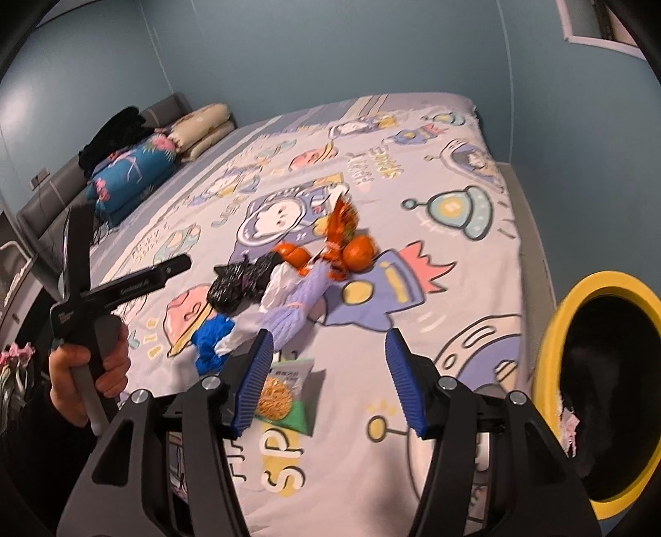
Identify the one closer to the camera: point (214, 116) or point (350, 295). Tell me briefly.
Answer: Point (350, 295) is closer.
Identify the one closer to the camera: point (521, 228) or point (478, 196). Tell me briefly.
Answer: Point (478, 196) is closer.
Identify the one closer to the camera: point (174, 142) or point (303, 369). Tell me briefly.
Answer: Point (303, 369) is closer.
Depth of point (189, 266) from the viewer? Tell me briefly.
Answer: Maybe 24.3 cm.
Quick check: how far is point (350, 295) from point (174, 142)? Tell me briefly.
Answer: About 167.6 cm.
